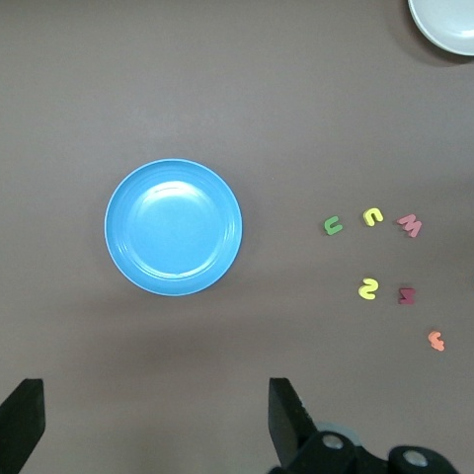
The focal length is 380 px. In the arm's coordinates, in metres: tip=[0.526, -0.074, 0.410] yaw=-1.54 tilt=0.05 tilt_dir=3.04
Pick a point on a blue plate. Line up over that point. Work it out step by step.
Blue plate: pixel (173, 222)
Going straight down, the gripper lands at: (177, 244)
Gap right in the picture ≈ -0.005 m
Gap up in the picture ≈ 0.033 m
Picture right, in the arm's axes = (cos(yaw), sin(yaw)) = (cos(-1.54), sin(-1.54)) = (0.031, -1.000)
Picture up, in the arm's axes = (-sin(yaw), cos(yaw)) = (1.000, 0.031)
Move = gap right × picture right + gap up × picture up = -0.005 × (0.031, -1.000) + 0.033 × (1.000, 0.031) = (0.033, 0.006) m
Goal = tip + move = (0.526, -0.074) + (0.033, 0.006) = (0.559, -0.068) m
Length of the move = √(0.033² + 0.006²) = 0.034 m
Lined up before moving (within 0.02 m)? 0.034 ≥ 0.02, so no
